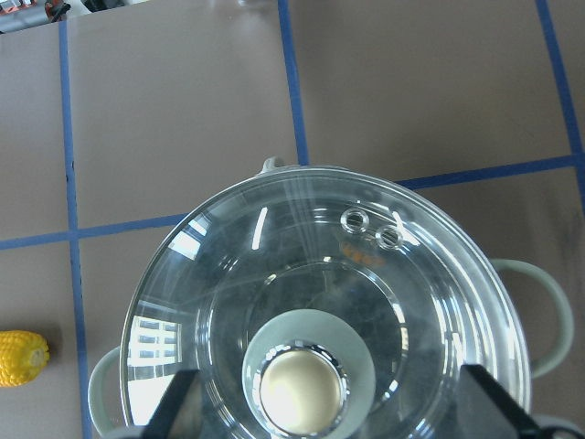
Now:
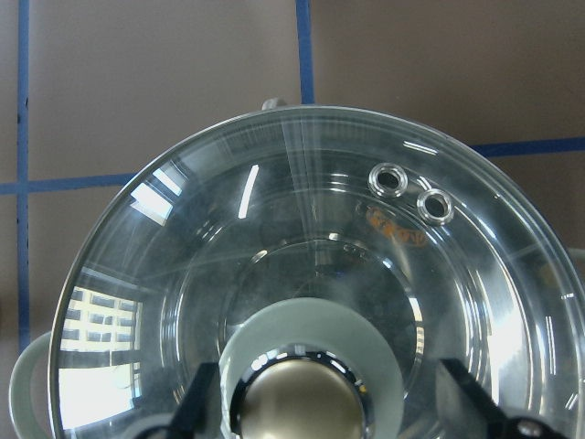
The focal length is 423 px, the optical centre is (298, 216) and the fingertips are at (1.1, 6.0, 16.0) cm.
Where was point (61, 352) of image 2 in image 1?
[128, 367]
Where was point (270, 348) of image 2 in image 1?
[277, 344]
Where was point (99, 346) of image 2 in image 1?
[151, 361]
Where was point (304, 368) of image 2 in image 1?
[302, 356]
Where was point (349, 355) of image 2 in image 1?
[333, 347]
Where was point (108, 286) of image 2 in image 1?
[157, 313]
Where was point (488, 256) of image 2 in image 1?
[437, 268]
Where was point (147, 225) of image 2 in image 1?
[185, 262]
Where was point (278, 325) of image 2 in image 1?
[283, 328]
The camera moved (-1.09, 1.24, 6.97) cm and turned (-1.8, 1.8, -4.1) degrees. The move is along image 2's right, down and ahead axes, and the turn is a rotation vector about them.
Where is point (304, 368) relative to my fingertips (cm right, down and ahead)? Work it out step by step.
Match in image 1: (302, 356)
Lens distortion: small
Corrected for the turn = (302, 356) rotated by (1.8, -1.8, 4.1) degrees = (279, 341)
Disparity in y = 341 - 368 = -27 px
Pixels from centre = 341 - 216 = 125 px
Depth = (focal length * move down - pixels from centre * move ahead) / disparity = (423 * 1.24 - 125 * 6.97) / (-27) = (524.52 - 871.25) / (-27) = -346.73 / (-27) = 12.8 cm
Right of the camera = (x - centre x) * depth / focal length = (304 - 298) * 12.8 / 423 = 0.2 cm
Down from the camera = (y - centre y) * depth / focal length = (368 - 216) * 12.8 / 423 = 4.6 cm
Offset = (right, down, depth) - fingertips = (0.2, 4.6, 12.8) - (1.1, 6.0, 16.0) = (-0.9, -1.4, -3.2) cm
Between the fingers? maybe
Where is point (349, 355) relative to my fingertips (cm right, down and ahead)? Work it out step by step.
Match in image 1: (333, 347)
Lens distortion: small
Corrected for the turn = (333, 347) rotated by (1.8, -1.8, 4.1) degrees = (311, 334)
Disparity in x = 311 - 349 = -38 px
Pixels from centre = 311 - 298 = 13 px
Depth = (focal length * move right - pixels from centre * move ahead) / disparity = (423 * (-1.09) - 13 * 6.97) / (-38) = (-461.07 - 90.61) / (-38) = -551.68 / (-38) = 14.5 cm
Right of the camera = (x - centre x) * depth / focal length = (349 - 298) * 14.5 / 423 = 1.7 cm
Down from the camera = (y - centre y) * depth / focal length = (355 - 216) * 14.5 / 423 = 4.8 cm
Offset = (right, down, depth) - fingertips = (1.7, 4.8, 14.5) - (1.1, 6.0, 16.0) = (0.6, -1.2, -1.5) cm
Between the fingers? maybe
